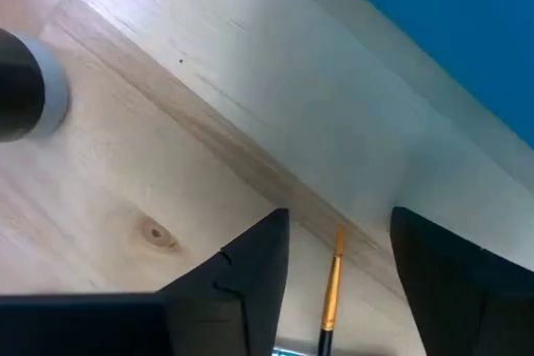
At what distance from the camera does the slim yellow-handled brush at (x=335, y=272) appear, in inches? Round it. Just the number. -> 4
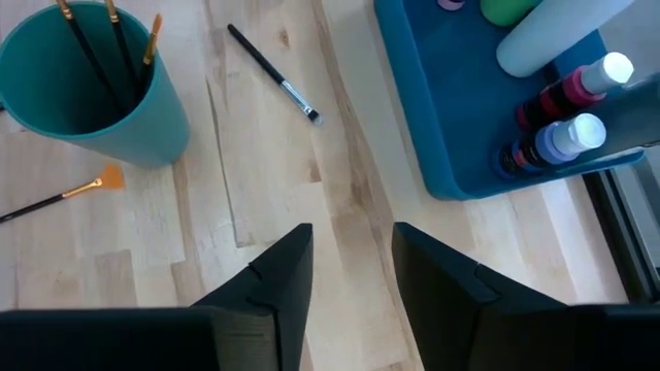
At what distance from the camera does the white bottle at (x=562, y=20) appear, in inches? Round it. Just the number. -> 11
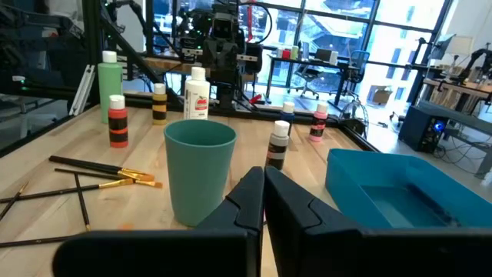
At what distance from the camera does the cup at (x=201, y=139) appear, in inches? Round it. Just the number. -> 13
